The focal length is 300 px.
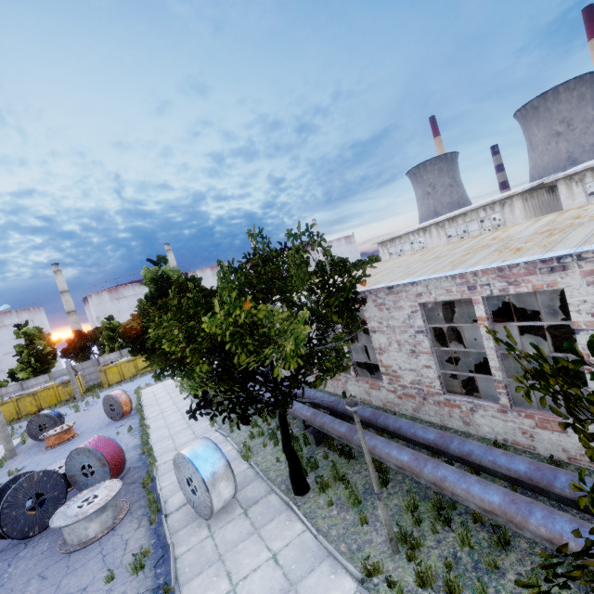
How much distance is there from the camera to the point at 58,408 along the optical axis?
32.9 m

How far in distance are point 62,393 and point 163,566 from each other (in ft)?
123

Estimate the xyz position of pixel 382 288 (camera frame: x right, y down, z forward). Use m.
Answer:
(3.06, -0.31, 10.60)

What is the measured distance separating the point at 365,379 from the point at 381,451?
5355mm

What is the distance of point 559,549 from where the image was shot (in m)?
1.79

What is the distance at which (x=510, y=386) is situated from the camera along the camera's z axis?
7980 mm

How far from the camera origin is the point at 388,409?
12070mm

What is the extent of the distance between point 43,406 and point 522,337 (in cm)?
4646

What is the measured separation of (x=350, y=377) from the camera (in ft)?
45.1

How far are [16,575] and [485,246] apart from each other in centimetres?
1777

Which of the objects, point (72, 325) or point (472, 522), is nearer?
point (472, 522)

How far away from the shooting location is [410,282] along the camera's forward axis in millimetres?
9547

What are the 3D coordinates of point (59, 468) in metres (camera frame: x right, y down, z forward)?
(-11.16, 8.06, 13.98)

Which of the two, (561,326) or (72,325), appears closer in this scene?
(561,326)

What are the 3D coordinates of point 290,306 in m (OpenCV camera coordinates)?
(-0.16, 0.22, 6.84)

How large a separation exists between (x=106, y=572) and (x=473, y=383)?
43.3ft

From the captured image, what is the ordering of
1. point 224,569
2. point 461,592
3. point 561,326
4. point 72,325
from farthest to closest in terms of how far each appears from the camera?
point 72,325, point 561,326, point 224,569, point 461,592

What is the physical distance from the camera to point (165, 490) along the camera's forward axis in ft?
36.1

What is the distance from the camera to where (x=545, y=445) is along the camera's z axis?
7496mm

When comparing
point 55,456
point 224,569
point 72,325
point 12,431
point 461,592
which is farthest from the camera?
point 72,325

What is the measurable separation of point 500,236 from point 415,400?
6.64m

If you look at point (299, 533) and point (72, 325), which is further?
point (72, 325)

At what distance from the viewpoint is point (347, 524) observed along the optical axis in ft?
23.7
